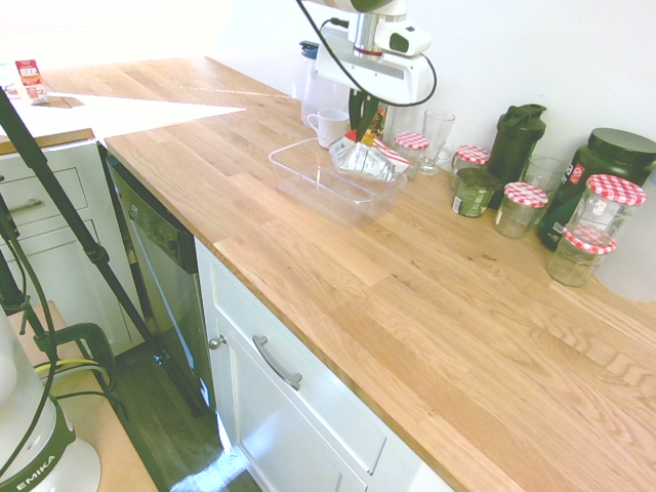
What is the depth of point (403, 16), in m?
0.593
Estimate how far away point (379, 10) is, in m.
0.572
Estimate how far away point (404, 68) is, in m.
0.612
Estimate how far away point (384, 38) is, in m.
0.590
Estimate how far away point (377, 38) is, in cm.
59.3
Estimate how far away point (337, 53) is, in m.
0.669
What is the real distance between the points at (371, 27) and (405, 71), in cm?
8.1
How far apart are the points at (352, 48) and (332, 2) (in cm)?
13.0
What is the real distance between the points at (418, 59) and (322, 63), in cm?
17.6
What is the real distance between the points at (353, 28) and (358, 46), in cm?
3.0
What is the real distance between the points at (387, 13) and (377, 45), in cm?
4.3
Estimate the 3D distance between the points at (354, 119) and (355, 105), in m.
0.026
